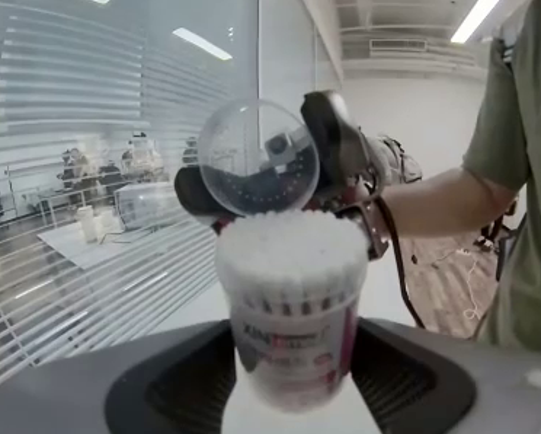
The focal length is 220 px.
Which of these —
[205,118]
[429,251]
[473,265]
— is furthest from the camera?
[429,251]

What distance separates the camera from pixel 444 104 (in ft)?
9.332

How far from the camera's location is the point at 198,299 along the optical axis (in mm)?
614

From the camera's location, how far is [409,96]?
10.175 ft

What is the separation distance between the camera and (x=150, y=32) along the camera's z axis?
39.1 cm

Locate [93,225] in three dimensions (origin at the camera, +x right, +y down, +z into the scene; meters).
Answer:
(-0.350, 0.016, 0.374)

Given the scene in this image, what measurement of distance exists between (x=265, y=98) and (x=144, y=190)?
693mm

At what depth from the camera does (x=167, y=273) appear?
1.812 feet

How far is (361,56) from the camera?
9.991ft

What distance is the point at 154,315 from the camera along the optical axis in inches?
19.90

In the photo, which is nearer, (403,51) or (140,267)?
(140,267)

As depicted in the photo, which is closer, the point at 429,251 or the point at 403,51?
the point at 429,251

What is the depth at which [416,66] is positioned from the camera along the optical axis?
2.733m

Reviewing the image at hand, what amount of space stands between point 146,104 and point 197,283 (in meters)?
0.510

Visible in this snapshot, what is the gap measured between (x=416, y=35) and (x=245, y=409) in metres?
4.318

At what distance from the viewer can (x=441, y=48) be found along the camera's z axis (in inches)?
91.35

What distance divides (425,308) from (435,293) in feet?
0.877

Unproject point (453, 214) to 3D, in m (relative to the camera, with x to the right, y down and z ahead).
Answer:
(0.219, -0.003, 0.214)

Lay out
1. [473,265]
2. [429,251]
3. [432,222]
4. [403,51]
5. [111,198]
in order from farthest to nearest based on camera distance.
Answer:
[403,51]
[429,251]
[473,265]
[111,198]
[432,222]

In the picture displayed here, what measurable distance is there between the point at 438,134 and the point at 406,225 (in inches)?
162.06

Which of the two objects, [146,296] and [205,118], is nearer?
[146,296]

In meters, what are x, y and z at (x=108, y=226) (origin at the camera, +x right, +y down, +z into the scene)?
(-0.336, 0.020, 0.402)

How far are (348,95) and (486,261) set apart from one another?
3.385 m
